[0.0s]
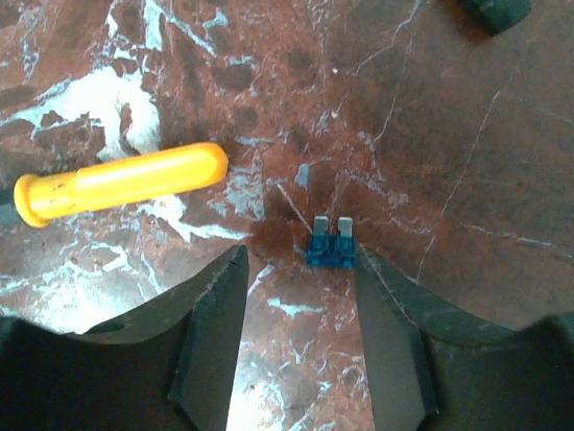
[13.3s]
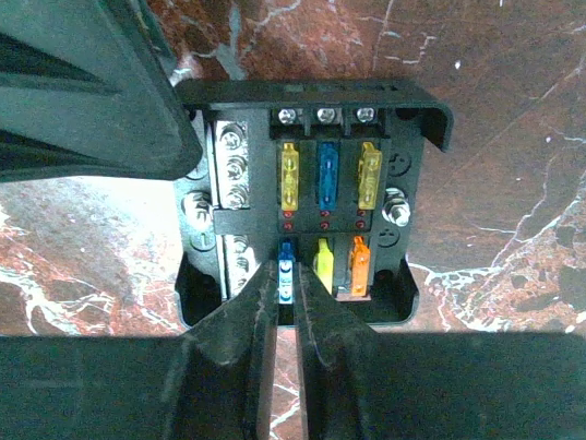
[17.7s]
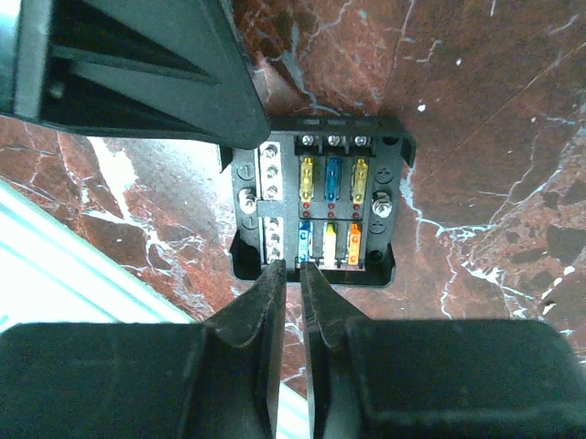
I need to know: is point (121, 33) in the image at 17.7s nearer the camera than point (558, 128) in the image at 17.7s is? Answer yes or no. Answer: yes
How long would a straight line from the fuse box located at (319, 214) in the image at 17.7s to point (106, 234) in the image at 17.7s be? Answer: 144 mm
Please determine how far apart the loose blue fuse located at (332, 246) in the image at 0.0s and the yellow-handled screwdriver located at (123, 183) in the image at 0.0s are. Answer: 79 mm
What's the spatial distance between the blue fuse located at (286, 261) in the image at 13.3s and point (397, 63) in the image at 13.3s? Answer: 77 mm
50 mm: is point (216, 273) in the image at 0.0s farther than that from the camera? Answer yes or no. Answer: yes
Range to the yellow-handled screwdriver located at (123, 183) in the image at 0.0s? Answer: 143 mm
